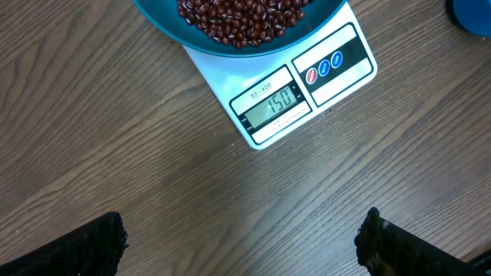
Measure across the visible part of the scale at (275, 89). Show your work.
Physical size ≈ 15.2 cm
Opposite edges: (219, 101), (353, 16)
Size in the image = √((353 - 219)² + (101 - 16)²) = 159 px
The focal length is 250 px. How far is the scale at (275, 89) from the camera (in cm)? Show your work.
Depth = focal length × physical size / size in the image = 250 × 15.2 / 159 = 23.9 cm
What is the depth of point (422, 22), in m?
0.26
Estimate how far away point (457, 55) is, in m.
0.26
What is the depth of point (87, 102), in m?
0.27
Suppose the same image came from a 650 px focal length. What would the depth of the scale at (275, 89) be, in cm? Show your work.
Depth = focal length × physical size / size in the image = 650 × 15.2 / 159 = 62.1 cm
